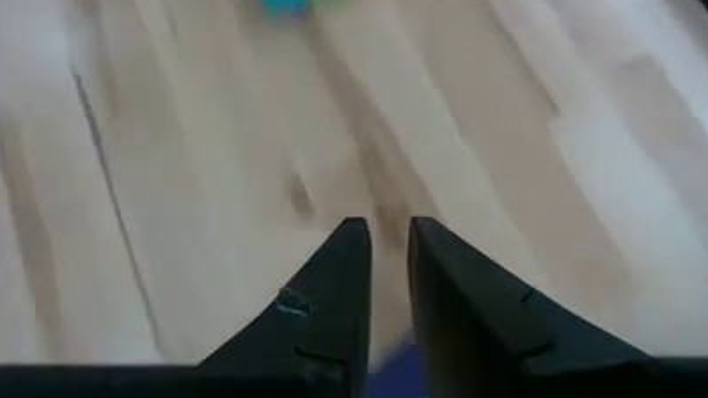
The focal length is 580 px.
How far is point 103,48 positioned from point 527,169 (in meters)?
0.234

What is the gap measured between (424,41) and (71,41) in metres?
0.193

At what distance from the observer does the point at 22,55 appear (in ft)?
0.966

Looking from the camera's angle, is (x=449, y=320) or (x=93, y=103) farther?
(x=93, y=103)

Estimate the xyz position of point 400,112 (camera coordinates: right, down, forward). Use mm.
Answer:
(25, -46, 307)

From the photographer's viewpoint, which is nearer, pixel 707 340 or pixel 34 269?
pixel 34 269

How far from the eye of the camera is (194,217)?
0.278 m

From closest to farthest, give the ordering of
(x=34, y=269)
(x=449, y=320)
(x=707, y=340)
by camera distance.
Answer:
1. (x=449, y=320)
2. (x=34, y=269)
3. (x=707, y=340)

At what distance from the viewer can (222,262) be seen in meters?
0.272

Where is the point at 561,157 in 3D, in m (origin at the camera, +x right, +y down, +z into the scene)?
(0.110, -0.023, 0.308)

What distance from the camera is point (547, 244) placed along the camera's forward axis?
0.292m

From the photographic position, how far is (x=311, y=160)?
0.960 ft

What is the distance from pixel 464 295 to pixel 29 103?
0.930ft

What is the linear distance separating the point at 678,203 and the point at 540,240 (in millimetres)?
81

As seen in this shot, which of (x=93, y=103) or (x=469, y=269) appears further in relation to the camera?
(x=93, y=103)

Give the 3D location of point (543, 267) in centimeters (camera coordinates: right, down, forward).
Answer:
(9.3, 3.3, 28.7)

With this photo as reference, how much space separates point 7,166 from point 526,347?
11.21 inches

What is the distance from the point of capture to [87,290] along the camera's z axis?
0.262 meters

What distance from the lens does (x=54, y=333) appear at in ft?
0.837

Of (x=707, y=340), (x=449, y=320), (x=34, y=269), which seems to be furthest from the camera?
(x=707, y=340)

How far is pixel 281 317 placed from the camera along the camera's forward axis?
0.069 metres

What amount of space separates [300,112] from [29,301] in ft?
0.505

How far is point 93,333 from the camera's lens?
0.257m
